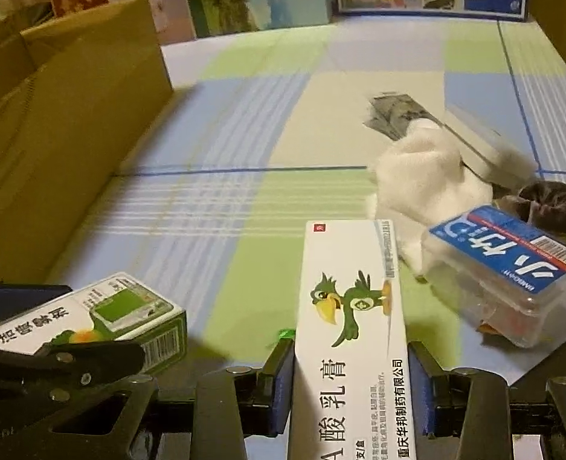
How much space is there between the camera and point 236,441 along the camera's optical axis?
70mm

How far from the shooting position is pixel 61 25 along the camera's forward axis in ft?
1.524

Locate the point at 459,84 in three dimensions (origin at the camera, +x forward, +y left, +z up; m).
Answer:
(0.425, -0.178, 0.152)

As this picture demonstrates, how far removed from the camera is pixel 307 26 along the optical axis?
1.989 ft

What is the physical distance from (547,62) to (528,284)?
0.394m

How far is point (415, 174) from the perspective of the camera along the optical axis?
0.268m

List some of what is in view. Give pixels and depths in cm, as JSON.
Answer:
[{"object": "ointment carton", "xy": [352, 339], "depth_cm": 13.8}]

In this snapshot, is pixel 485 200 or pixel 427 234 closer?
pixel 427 234

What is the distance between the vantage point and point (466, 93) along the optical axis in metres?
0.410

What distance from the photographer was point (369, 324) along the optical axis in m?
0.141

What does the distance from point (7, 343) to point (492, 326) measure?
23.2cm

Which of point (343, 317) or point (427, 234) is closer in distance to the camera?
point (343, 317)

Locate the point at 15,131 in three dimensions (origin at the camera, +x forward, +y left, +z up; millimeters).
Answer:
(288, 201, 72)

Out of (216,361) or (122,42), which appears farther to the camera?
(122,42)

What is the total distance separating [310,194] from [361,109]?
0.127 meters

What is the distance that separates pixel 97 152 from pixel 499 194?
13.48 inches

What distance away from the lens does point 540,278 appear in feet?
0.596

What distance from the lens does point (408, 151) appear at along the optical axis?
0.905ft
